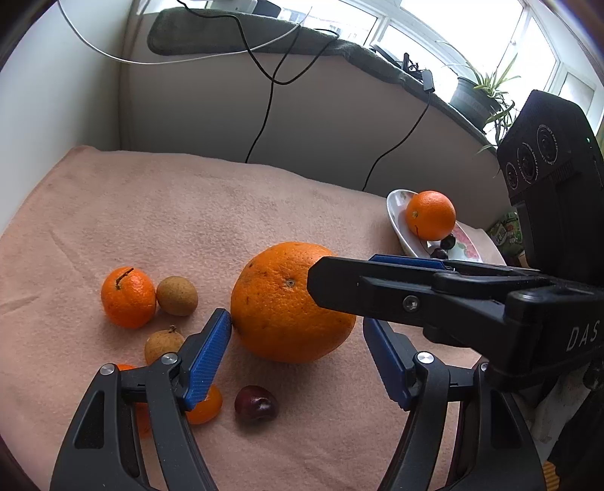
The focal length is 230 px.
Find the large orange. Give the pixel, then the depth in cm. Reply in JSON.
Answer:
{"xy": [293, 302], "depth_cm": 10.6}

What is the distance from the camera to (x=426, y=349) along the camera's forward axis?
175 mm

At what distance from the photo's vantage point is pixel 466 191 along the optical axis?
0.522 metres

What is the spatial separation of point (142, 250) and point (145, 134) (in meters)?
0.306

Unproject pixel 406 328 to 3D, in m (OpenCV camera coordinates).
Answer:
(0.097, 0.069, 0.184)

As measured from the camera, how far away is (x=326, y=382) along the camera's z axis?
134 mm

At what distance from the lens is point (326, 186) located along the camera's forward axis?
28.4 centimetres

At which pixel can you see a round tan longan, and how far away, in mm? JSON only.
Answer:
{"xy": [176, 295], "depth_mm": 121}

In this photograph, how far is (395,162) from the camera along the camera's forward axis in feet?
1.403

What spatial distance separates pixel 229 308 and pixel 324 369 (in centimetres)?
7.5

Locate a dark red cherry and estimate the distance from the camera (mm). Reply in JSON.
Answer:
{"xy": [257, 404], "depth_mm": 100}

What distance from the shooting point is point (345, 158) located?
0.410 meters

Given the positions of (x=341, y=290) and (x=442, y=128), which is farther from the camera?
(x=442, y=128)

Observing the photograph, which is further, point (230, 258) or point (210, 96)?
point (210, 96)

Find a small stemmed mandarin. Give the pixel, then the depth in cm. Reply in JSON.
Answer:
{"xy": [128, 297], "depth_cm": 10.1}

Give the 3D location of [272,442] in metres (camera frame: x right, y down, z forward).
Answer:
(-0.014, 0.108, 0.098)

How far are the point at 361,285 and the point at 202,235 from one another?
14.1 cm

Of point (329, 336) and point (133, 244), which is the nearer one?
point (329, 336)

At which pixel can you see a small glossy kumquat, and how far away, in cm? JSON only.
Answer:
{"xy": [207, 408], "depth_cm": 9.1}

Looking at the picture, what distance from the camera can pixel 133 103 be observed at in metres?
0.258

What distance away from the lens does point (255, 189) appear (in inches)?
8.92

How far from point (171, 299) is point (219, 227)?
0.261 ft
